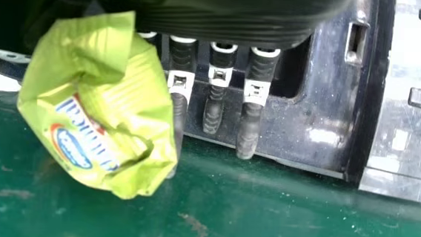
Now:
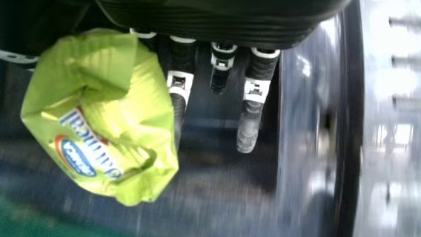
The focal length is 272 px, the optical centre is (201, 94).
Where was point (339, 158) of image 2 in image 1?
[365, 58]
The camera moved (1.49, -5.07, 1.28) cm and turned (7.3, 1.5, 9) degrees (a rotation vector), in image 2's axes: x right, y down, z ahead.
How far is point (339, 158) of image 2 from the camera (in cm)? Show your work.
Same point in image 1: (365, 58)
Lens distortion: too large to triangulate
Depth by eye ~ 13.0 cm
